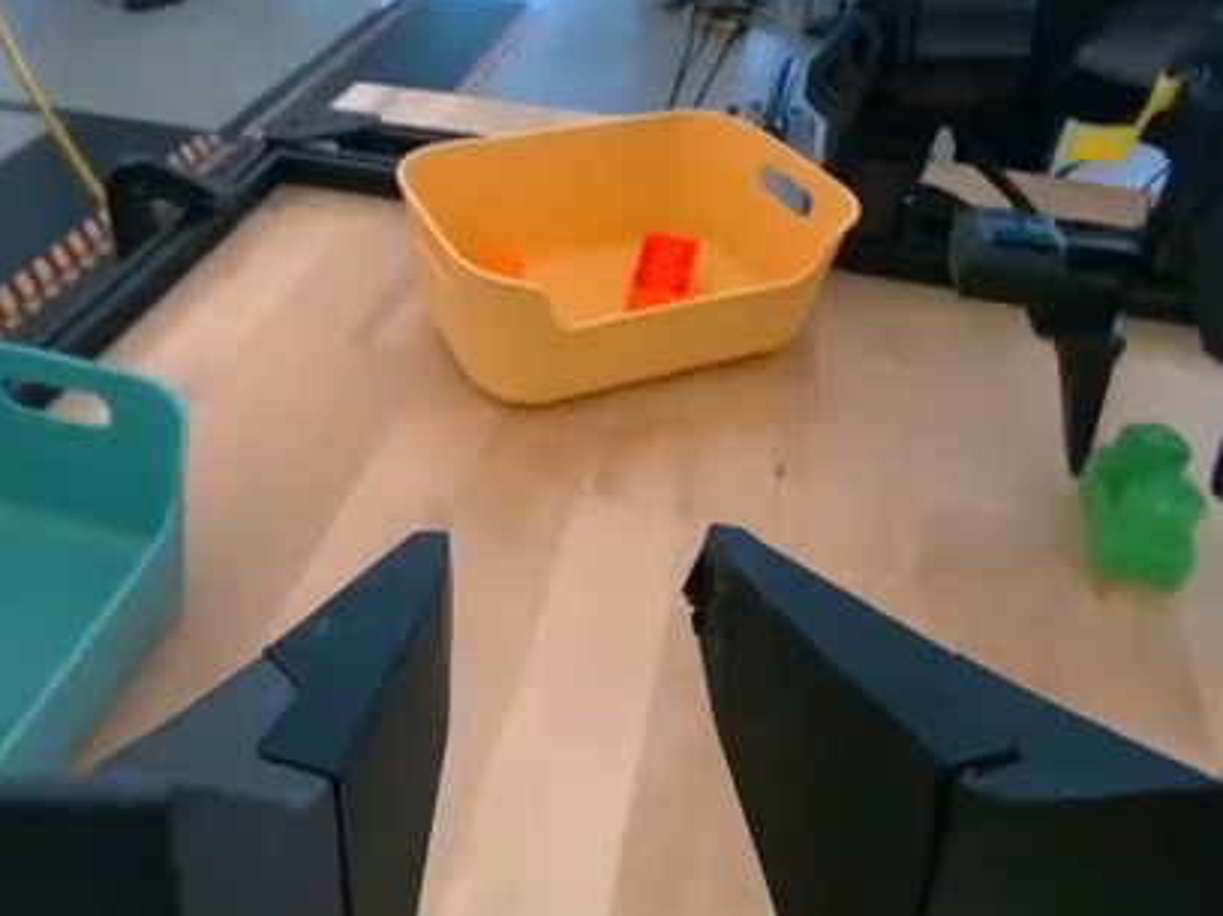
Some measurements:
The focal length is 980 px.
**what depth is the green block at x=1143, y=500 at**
Around 373 millimeters

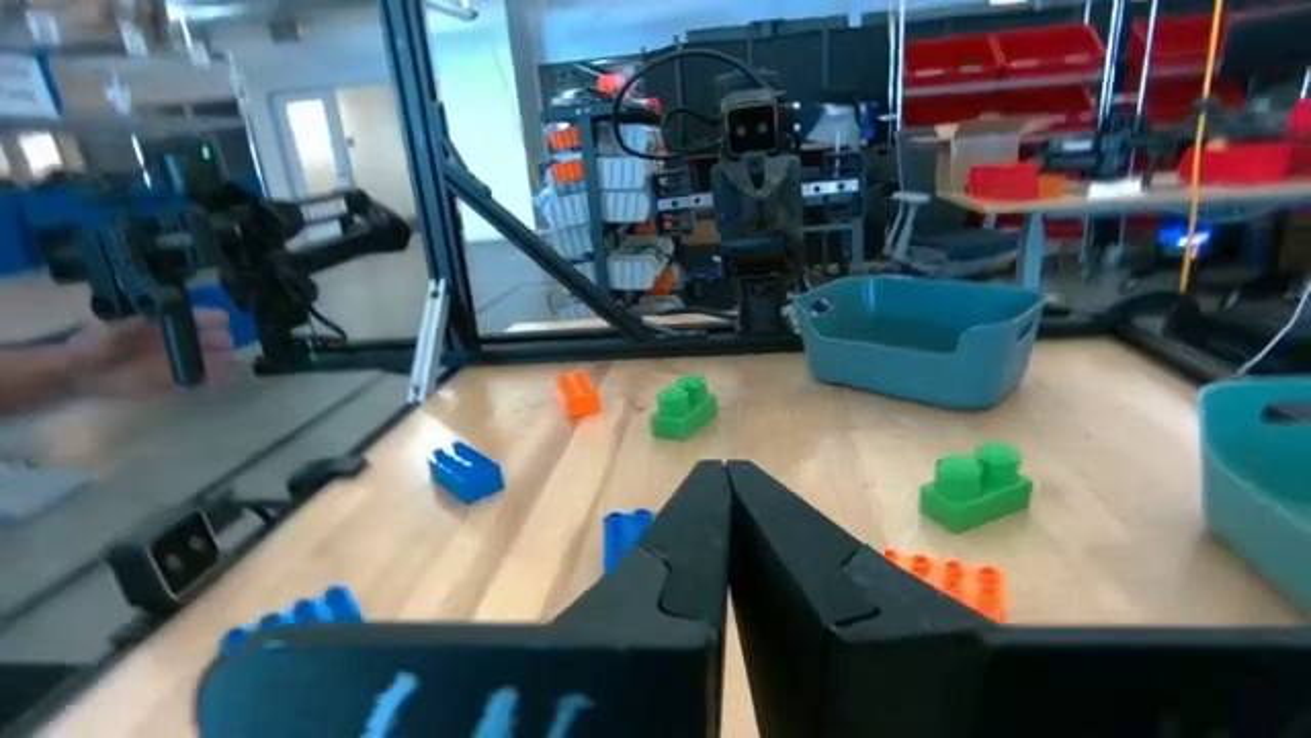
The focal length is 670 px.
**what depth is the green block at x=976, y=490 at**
Around 394 millimeters

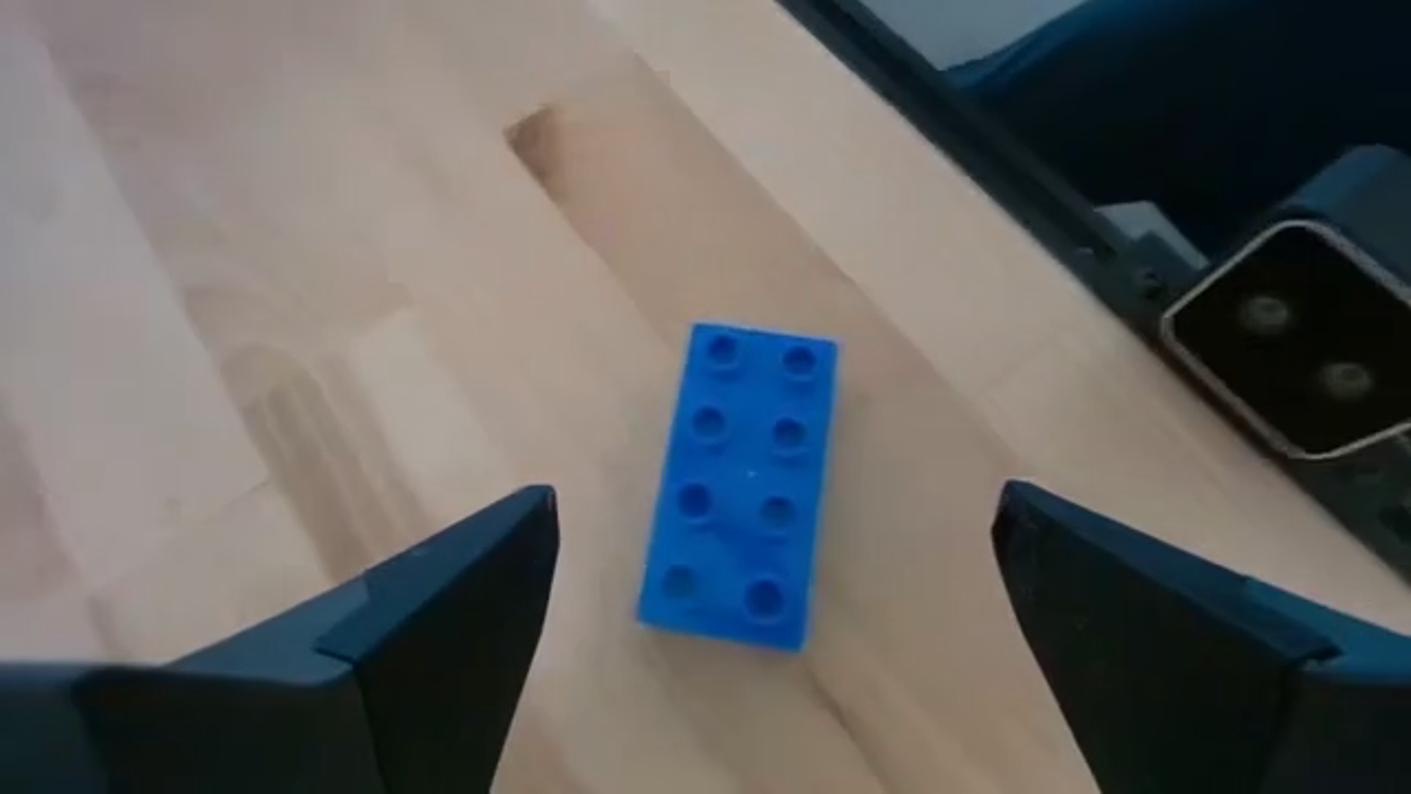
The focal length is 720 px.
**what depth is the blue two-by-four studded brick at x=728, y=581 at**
Around 134 millimeters

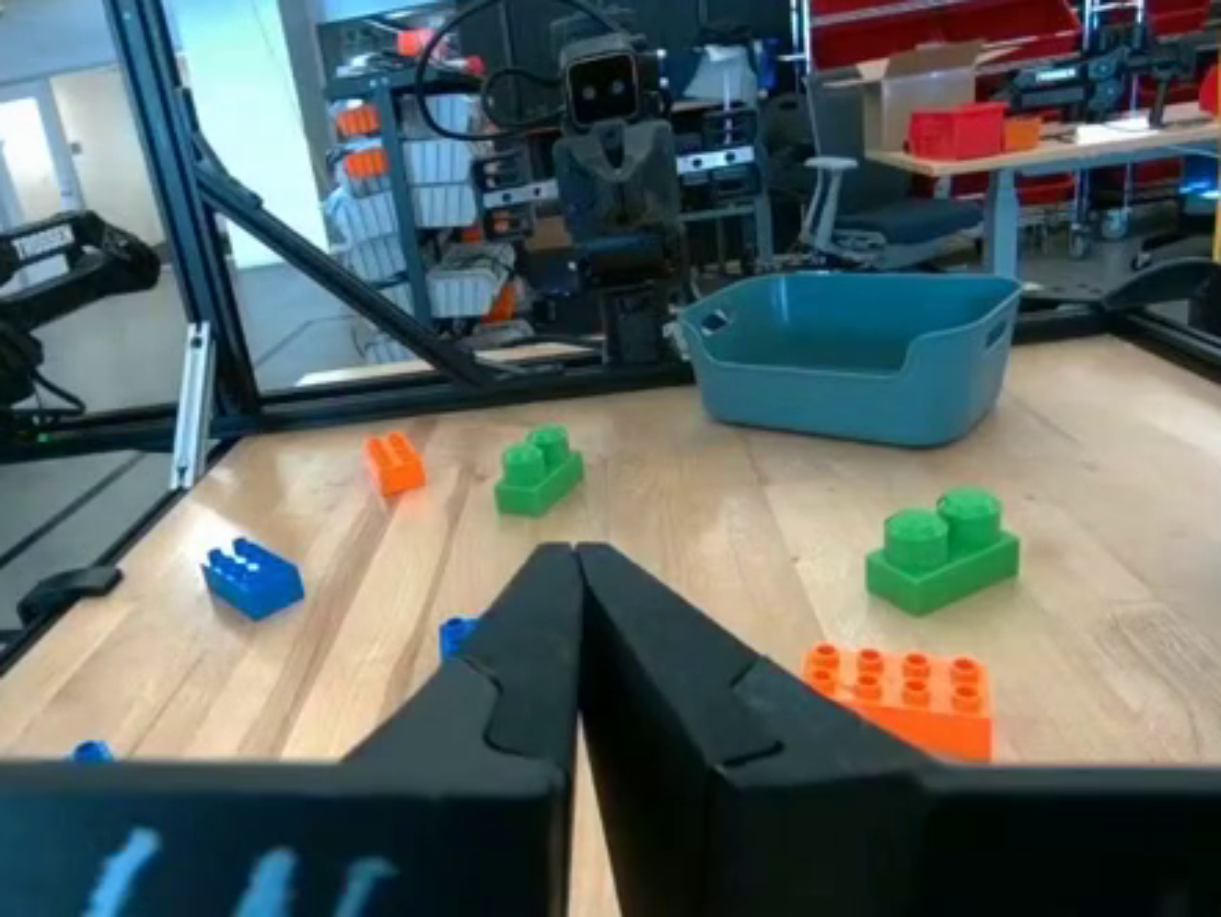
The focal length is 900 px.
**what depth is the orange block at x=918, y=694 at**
Around 311 millimeters

